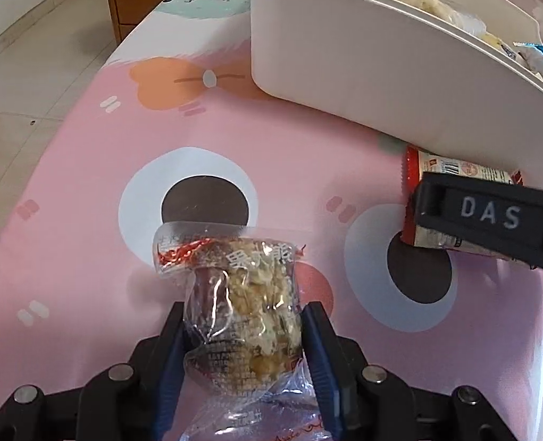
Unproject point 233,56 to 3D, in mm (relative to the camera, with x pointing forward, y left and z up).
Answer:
(213, 25, 118)

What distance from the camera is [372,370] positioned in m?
0.08

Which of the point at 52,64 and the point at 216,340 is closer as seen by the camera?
the point at 216,340

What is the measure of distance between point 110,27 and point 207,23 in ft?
5.19

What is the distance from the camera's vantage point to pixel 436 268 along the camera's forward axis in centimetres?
15.3

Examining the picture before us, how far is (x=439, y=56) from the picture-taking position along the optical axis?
0.13 metres

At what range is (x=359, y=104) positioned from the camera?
0.576 feet

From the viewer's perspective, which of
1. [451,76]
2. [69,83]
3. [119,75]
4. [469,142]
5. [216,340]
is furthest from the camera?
[69,83]

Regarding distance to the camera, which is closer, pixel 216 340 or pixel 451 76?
pixel 216 340

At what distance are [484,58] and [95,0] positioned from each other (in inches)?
89.77

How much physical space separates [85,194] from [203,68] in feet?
0.39

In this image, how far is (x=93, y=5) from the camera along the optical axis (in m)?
1.48

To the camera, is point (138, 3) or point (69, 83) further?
point (69, 83)

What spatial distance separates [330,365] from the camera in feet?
0.27

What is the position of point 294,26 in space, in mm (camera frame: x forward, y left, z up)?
(142, -13, 96)

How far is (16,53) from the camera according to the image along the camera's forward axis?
120.7cm

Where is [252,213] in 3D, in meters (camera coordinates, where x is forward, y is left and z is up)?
(0.153, 0.009, 0.003)

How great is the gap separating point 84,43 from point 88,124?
1.59 meters

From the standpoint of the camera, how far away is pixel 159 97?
0.604 feet

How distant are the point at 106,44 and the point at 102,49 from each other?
0.147 feet

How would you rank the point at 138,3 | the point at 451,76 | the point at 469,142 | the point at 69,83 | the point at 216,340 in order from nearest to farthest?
the point at 216,340 < the point at 451,76 < the point at 469,142 < the point at 138,3 < the point at 69,83

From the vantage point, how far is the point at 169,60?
20.4 centimetres

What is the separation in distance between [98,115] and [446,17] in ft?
0.76
